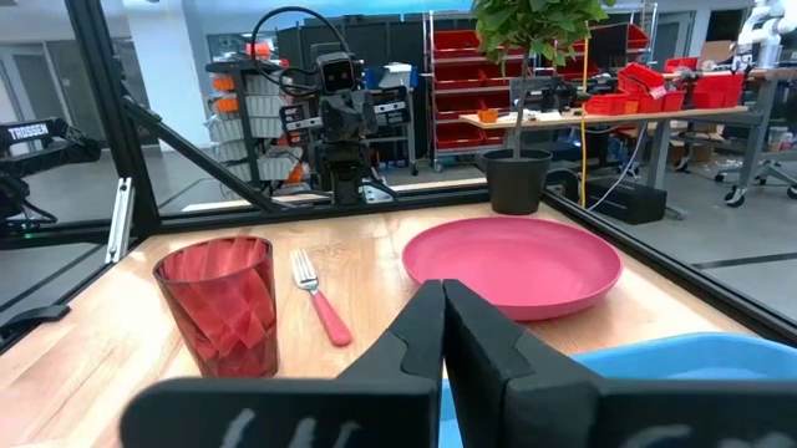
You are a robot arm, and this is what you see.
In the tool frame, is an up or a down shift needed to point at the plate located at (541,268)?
down
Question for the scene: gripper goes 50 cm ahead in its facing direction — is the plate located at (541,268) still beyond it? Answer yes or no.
no
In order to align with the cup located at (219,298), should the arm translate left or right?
left
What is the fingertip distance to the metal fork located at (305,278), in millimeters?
423
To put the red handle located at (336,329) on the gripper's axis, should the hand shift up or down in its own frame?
down
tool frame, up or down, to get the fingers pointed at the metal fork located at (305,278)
down
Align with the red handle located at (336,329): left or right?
left
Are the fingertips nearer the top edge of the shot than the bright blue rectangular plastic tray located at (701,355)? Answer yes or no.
yes
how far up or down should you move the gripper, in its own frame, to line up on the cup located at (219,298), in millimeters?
down by 92
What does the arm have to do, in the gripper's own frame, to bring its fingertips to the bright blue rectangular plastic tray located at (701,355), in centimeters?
right by 23.0, down by 15.3, forward by 16.6
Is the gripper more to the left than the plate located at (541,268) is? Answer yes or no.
yes
